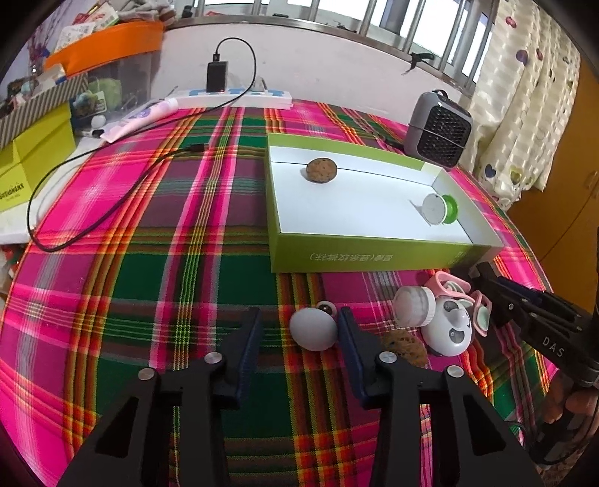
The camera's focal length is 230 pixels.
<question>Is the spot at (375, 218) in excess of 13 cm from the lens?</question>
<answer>Yes</answer>
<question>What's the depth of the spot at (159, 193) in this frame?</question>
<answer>About 17.6 cm</answer>
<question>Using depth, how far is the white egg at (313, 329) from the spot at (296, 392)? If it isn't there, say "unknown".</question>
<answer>About 3.6 cm</answer>
